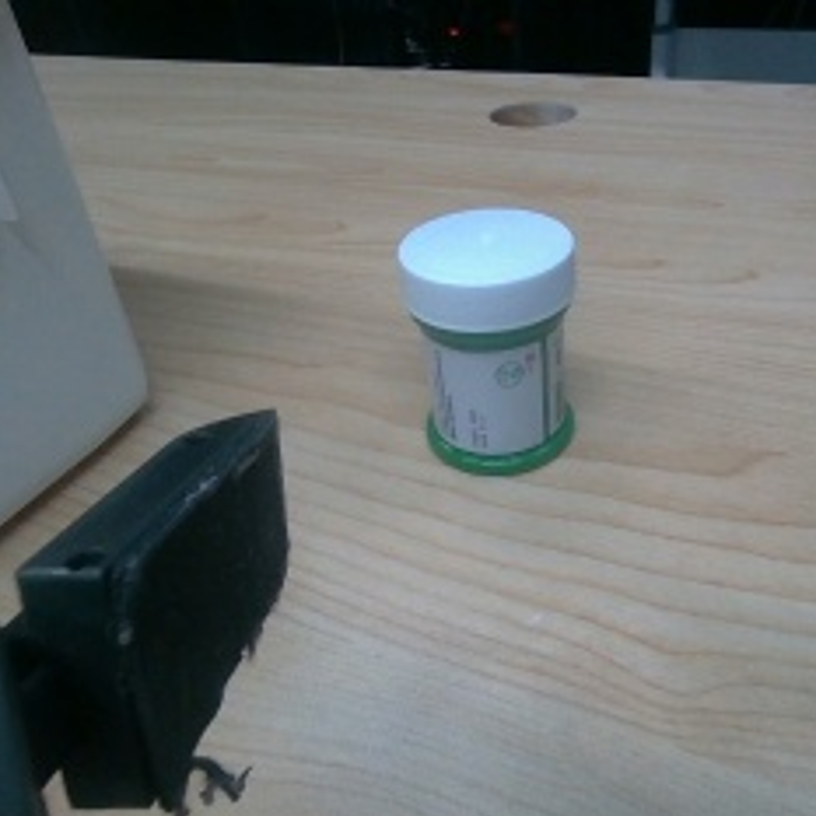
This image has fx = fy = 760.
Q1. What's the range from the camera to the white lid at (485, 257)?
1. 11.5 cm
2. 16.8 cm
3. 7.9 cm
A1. 2

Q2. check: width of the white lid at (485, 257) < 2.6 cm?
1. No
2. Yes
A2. 1

